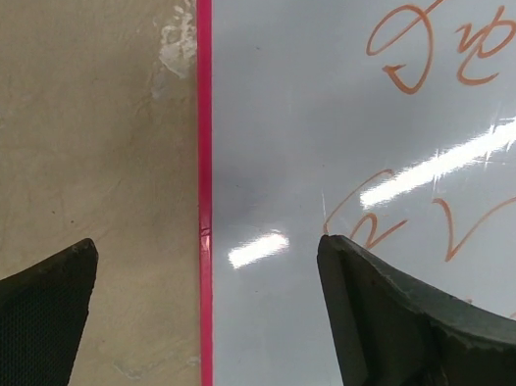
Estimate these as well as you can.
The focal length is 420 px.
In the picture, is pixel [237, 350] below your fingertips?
yes
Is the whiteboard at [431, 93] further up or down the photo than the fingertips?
up
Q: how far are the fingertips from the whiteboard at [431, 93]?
~108 millimetres
